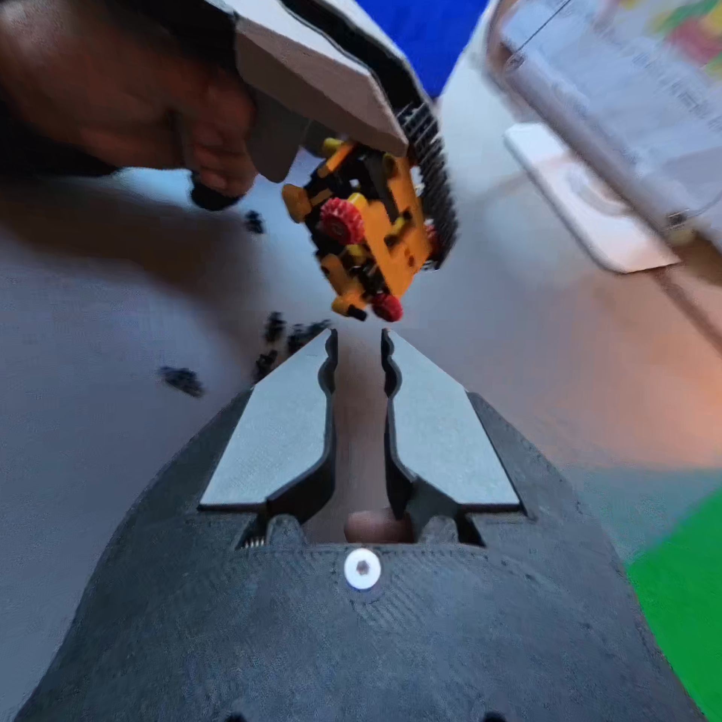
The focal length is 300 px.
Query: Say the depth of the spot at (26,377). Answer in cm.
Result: 15.4 centimetres
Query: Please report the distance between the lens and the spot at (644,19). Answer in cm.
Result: 22.5 centimetres
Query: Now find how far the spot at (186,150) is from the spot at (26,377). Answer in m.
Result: 0.146 metres
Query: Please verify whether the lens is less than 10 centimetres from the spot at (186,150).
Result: no
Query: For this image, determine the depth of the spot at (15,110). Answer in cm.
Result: 15.5 centimetres
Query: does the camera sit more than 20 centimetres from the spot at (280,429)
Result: no
